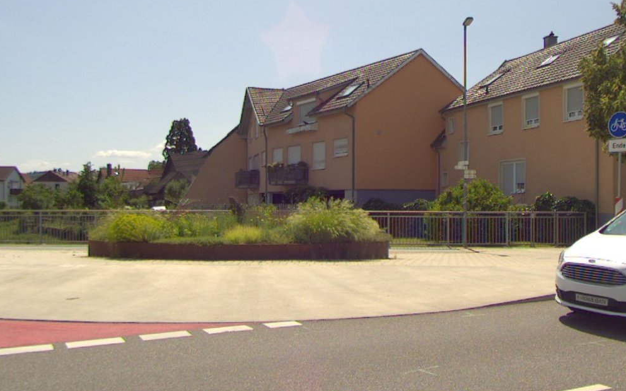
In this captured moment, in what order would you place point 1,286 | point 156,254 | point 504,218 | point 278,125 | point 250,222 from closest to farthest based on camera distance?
point 1,286
point 156,254
point 250,222
point 504,218
point 278,125

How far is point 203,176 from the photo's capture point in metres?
51.0

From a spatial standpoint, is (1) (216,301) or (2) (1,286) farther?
(2) (1,286)

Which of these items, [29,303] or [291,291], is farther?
[291,291]

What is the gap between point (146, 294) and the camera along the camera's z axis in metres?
8.81

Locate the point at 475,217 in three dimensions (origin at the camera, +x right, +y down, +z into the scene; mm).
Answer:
(6454, 822, 24445)

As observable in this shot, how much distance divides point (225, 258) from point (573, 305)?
663cm

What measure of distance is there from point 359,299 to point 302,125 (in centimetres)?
3037

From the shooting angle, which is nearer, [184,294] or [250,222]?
[184,294]

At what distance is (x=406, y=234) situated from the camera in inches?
1098

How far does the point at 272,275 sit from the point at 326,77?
3210cm

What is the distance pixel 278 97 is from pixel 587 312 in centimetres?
3823

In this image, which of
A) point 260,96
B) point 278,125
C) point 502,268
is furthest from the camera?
point 260,96

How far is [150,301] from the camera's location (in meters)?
8.20

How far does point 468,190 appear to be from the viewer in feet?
82.6

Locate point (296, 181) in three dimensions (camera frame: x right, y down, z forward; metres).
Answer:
(-0.99, -0.85, 38.22)

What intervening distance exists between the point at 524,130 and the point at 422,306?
22675 millimetres

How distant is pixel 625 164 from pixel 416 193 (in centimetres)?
938

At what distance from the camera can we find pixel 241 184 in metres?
51.8

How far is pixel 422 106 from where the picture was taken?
35754 millimetres

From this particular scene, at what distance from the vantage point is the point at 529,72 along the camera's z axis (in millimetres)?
29029

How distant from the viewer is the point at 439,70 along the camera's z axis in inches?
1418

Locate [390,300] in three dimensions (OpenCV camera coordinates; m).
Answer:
(1.08, 1.40, 8.58)
